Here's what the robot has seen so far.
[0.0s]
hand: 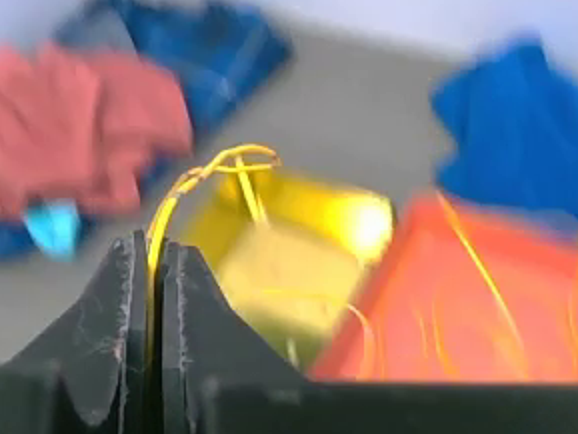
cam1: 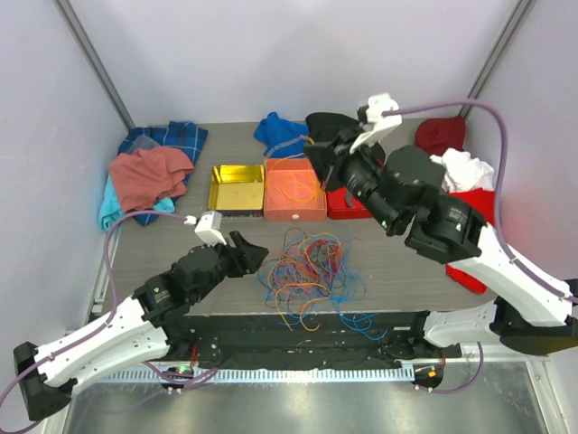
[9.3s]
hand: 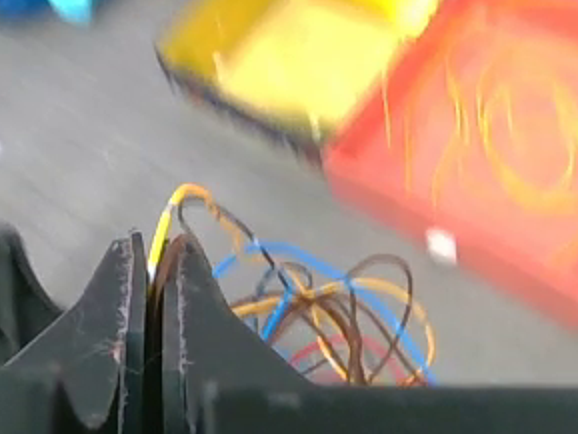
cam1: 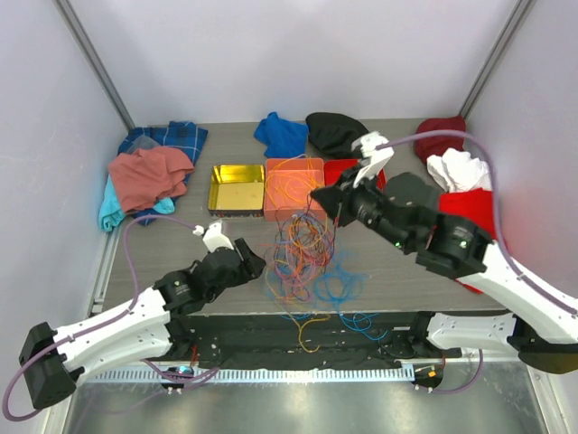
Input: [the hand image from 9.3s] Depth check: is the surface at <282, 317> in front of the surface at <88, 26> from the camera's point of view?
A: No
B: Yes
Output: B
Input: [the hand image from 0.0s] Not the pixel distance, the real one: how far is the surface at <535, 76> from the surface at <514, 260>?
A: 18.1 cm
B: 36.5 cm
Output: A
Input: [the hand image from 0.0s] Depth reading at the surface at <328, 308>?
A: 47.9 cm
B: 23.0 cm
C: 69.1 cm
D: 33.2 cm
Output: C
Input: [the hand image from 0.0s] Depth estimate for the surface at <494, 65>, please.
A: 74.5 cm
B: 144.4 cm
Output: A
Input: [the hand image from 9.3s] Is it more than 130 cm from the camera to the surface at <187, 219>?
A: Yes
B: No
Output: B
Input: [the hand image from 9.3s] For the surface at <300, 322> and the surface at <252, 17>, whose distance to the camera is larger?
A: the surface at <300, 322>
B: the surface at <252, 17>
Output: B
